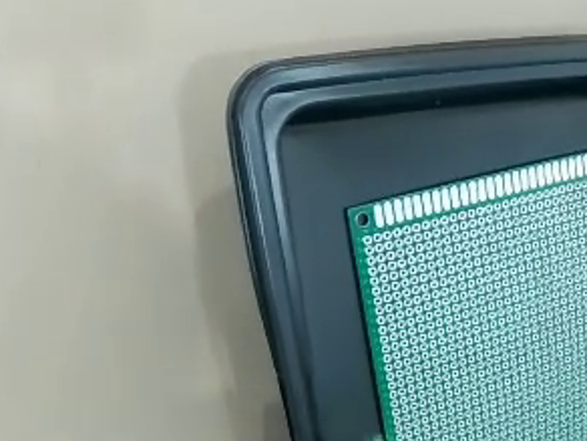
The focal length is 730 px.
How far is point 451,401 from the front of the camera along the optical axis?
18.1 centimetres

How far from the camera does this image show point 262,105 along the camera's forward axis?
12.5 cm

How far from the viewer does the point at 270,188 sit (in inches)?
5.04

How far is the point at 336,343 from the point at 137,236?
0.172ft

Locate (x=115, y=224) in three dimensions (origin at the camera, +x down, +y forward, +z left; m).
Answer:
(0.001, 0.152, 0.038)

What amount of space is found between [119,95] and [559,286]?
0.122m

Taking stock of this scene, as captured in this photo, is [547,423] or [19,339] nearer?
[19,339]

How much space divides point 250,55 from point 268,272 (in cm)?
5.2

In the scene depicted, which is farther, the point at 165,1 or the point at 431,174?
the point at 431,174

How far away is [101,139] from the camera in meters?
0.149

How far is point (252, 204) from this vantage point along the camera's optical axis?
5.01 inches

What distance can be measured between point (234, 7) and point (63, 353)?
0.084 m

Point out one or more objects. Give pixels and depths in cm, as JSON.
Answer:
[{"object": "BCB", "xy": [499, 355], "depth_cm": 18.2}, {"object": "loaded ESD tray", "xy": [489, 57], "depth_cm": 13.7}]

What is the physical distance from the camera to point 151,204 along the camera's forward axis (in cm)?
15.4

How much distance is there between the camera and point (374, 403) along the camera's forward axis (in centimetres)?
17.3

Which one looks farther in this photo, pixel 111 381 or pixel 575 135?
pixel 575 135

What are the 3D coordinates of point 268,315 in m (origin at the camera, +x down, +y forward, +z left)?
(0.017, 0.132, 0.005)

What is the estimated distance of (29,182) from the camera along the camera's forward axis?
146 mm
